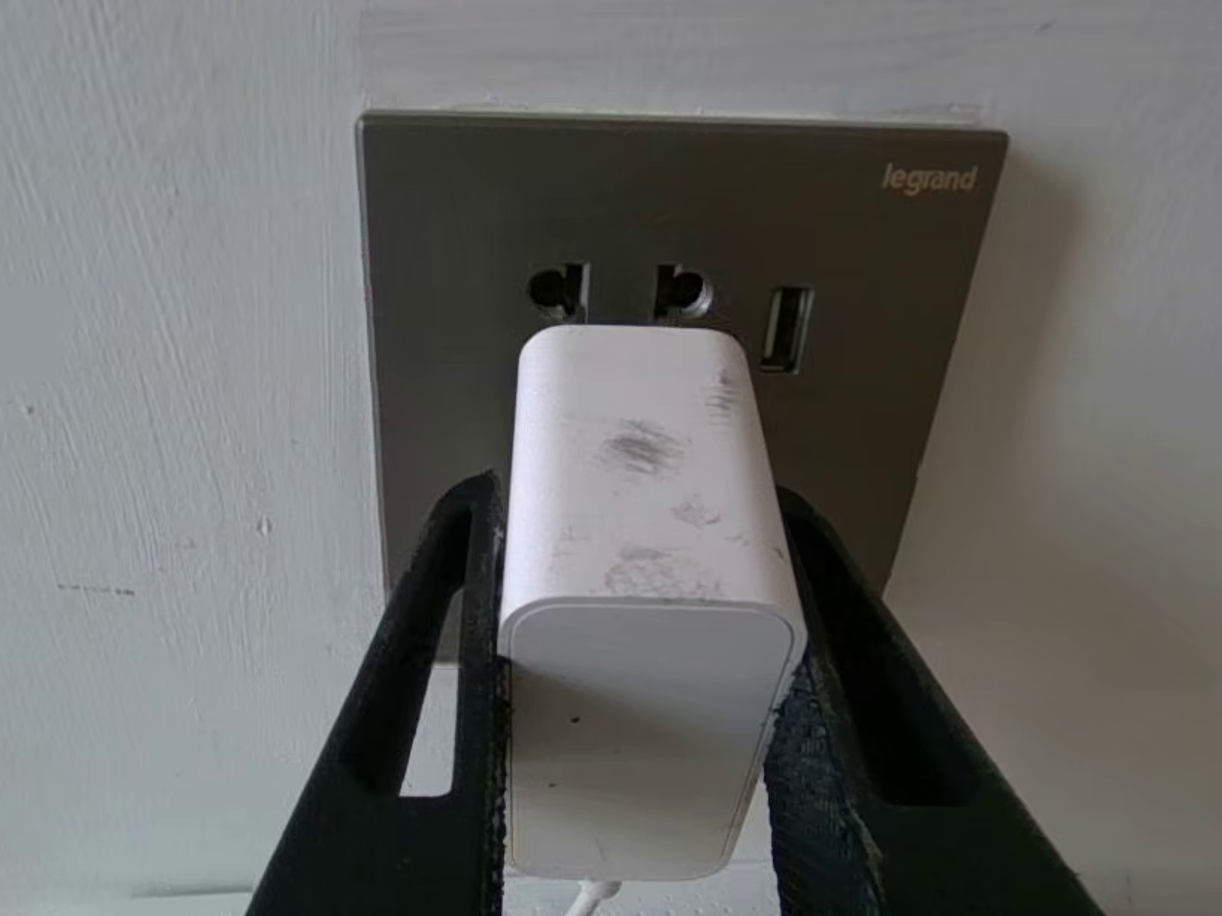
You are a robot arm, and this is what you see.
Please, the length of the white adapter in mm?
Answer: Approximately 72 mm
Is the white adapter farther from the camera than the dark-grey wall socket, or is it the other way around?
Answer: The dark-grey wall socket
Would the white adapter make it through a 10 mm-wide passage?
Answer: No
